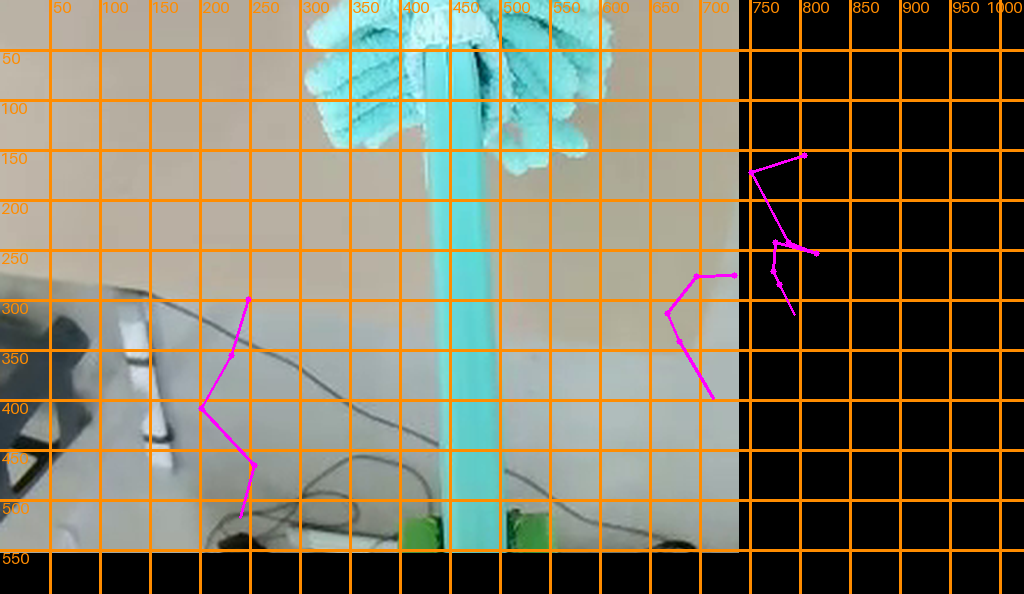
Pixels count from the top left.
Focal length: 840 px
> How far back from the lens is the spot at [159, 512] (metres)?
Looks like 2.11 meters.
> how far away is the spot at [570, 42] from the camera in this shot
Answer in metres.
Around 0.17 meters.
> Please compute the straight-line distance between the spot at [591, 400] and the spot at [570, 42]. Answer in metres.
~1.56 meters
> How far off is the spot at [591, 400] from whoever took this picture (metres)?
Looks like 1.65 meters.
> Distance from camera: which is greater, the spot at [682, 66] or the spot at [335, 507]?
The spot at [335, 507] lies farther out.
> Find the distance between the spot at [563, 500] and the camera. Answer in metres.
About 1.80 meters.
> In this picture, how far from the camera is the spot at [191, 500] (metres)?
Maybe 2.05 meters.
